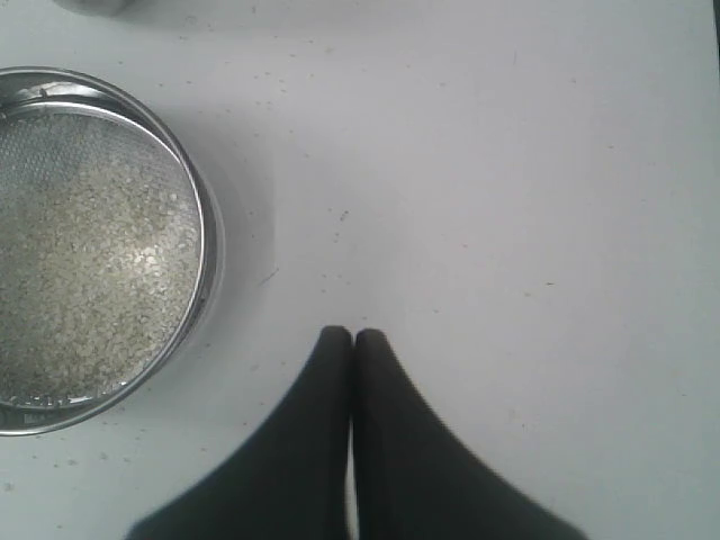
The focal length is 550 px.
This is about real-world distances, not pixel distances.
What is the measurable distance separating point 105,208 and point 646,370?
37.7cm

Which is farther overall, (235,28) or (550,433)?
(235,28)

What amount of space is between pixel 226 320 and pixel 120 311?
70mm

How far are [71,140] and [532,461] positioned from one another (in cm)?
37.8

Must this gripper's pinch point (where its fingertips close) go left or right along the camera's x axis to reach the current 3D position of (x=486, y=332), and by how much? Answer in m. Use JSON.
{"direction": "right", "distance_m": 0.086}

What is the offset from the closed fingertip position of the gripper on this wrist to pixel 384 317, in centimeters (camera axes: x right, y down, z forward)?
(1.8, 1.4, 25.1)

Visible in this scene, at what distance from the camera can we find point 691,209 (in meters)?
0.381

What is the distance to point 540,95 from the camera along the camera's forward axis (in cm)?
39.5

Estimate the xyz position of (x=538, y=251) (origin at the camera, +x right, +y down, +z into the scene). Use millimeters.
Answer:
(122, 2, 377)

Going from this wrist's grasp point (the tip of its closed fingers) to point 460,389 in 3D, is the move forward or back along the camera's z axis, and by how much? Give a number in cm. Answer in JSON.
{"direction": "forward", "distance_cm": 24.3}

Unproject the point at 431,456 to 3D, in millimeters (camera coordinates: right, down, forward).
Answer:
(10, 28, 76)

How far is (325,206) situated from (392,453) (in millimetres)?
314

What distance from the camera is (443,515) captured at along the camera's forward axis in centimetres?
6.1

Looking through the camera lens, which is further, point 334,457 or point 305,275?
point 305,275

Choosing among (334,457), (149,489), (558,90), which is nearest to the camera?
(334,457)

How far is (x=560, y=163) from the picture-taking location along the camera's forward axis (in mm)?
387

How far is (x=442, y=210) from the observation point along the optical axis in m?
0.382

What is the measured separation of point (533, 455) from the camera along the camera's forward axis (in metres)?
0.356

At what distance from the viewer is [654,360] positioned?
365mm

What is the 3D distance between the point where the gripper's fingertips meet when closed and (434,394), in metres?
0.256

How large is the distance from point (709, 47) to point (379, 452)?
1.444 ft

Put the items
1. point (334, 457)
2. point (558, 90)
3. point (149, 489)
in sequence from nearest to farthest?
point (334, 457) → point (149, 489) → point (558, 90)

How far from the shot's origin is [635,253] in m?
0.376

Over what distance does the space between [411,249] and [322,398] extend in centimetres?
29.0

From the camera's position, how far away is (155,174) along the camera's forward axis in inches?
15.25

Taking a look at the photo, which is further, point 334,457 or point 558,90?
point 558,90

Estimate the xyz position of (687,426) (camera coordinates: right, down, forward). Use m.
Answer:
(0.211, 0.114, 0.358)
